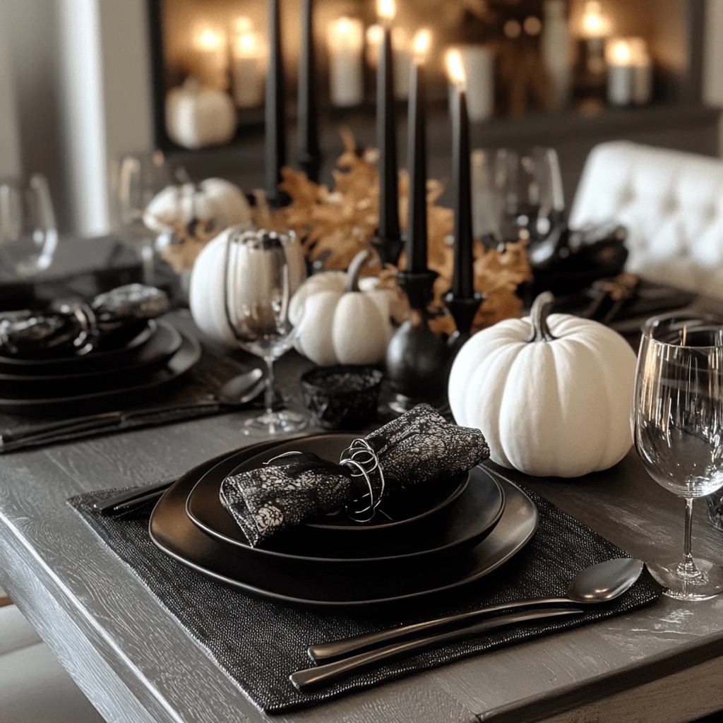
Q1. Is the distance from the camera to the point at [414, 282] greater than the distance to the black lace napkin seen at [351, 478]?
a. Yes
b. No
A1. a

Q2. How far off is the silver knife seen at [416, 644] from whoever took this picture?
a. 14 cm
b. 98 cm
c. 26 cm
d. 51 cm
A2. b

Q3. The silver spoon seen at [577, 592] — depth?
a. 464 cm
b. 219 cm
c. 981 cm
d. 104 cm
A3. d

